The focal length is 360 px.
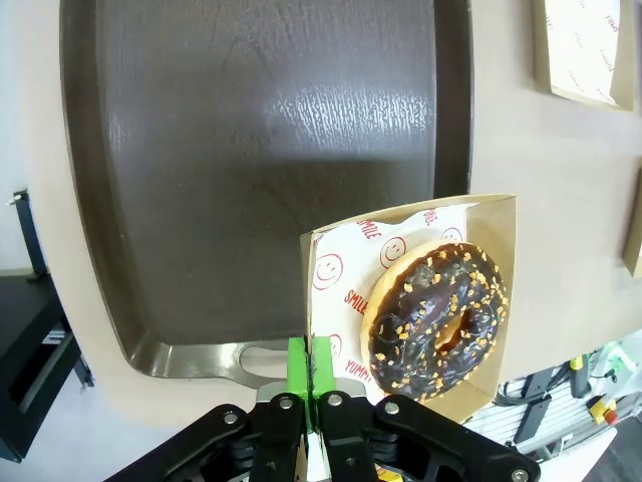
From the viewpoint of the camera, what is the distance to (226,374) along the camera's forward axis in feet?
0.968

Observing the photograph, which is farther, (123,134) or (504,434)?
(504,434)

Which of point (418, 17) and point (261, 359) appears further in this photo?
point (261, 359)

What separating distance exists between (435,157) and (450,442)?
23.1 cm

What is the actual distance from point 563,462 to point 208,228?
46.97 inches

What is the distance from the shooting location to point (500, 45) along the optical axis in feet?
0.795

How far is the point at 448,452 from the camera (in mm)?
80

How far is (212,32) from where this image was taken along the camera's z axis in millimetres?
213

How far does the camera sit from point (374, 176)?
0.269 metres

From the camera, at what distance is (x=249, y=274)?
286 mm

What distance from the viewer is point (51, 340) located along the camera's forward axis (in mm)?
1023

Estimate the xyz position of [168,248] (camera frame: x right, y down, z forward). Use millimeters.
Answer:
(-115, 0, 269)

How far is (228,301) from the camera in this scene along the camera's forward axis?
293mm

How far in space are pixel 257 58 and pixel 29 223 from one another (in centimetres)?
124.7

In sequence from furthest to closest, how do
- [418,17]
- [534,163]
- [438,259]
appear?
[534,163] → [418,17] → [438,259]

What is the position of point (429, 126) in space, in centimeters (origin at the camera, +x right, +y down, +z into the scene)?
(8.8, -9.4, 25.9)

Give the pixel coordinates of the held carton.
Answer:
(401, 213)

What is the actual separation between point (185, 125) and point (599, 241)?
0.443m
